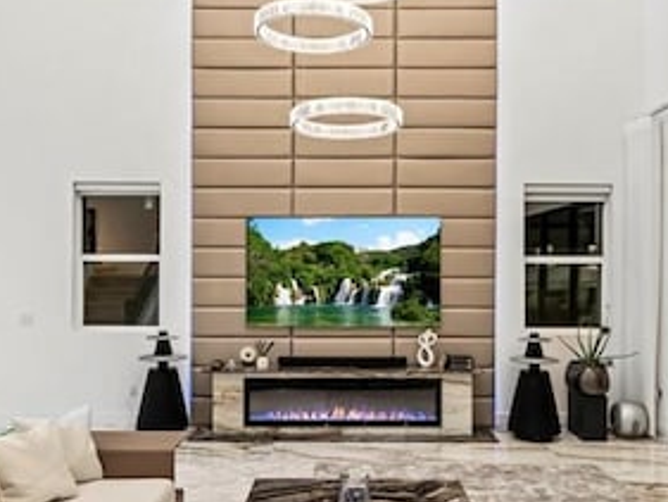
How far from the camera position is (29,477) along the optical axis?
11.0 feet

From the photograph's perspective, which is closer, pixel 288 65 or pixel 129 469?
pixel 129 469

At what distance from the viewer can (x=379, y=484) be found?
3.86 meters

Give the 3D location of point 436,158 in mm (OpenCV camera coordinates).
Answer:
(914, -833, 6786)

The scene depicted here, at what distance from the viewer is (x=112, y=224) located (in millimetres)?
6957

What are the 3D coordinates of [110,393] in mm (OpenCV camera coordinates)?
(-1956, 1240, 6843)

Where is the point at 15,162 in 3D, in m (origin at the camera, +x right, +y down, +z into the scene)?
(-2.80, -0.78, 6.79)

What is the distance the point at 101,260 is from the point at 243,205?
1392 mm

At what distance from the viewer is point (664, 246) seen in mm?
6425

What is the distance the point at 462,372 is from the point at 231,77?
3.25 metres

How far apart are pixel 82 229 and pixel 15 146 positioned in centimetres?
92

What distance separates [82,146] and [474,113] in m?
3.49

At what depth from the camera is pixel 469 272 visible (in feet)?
22.4

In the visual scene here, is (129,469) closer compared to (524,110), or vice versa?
(129,469)

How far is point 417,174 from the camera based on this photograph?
22.2 feet

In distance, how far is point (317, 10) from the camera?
4259 millimetres

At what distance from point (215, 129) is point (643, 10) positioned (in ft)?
13.0

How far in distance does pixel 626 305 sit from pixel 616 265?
14.4 inches

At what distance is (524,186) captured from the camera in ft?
22.4

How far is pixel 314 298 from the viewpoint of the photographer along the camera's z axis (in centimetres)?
677
